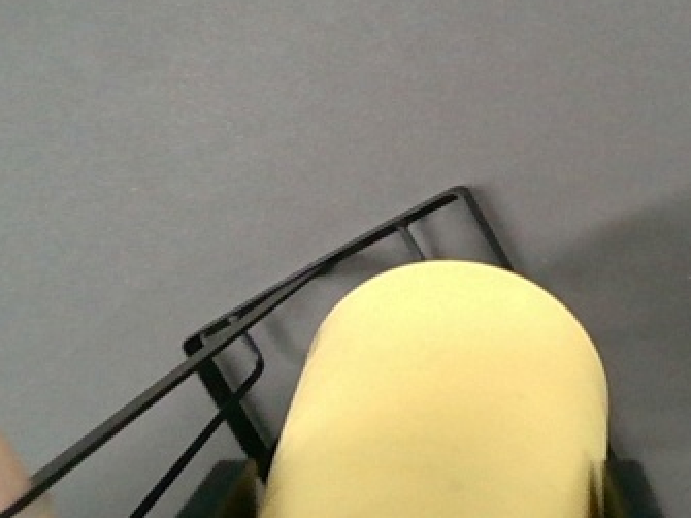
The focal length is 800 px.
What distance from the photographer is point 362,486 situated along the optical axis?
13.1cm

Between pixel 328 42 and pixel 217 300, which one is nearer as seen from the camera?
pixel 328 42

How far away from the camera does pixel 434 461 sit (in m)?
0.132

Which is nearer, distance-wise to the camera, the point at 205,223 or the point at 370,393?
the point at 370,393

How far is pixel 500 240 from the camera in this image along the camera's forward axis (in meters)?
0.288

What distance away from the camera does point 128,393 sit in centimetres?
35.1

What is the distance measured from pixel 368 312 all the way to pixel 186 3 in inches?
7.10

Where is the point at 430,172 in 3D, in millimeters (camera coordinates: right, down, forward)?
(31, -32, 290)

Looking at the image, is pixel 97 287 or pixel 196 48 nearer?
pixel 196 48

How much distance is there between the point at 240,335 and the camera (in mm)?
325

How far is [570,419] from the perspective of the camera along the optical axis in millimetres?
151

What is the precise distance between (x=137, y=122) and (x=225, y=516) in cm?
20.9

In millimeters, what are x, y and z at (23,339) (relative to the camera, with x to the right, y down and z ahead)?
(-134, 33, 360)

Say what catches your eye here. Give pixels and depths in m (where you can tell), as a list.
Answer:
- rack wire (308, 277)
- yellow cup (428, 448): 0.135 m

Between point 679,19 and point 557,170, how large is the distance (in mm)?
65

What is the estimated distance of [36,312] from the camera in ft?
1.166

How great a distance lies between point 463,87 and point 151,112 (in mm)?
122

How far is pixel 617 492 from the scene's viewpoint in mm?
137
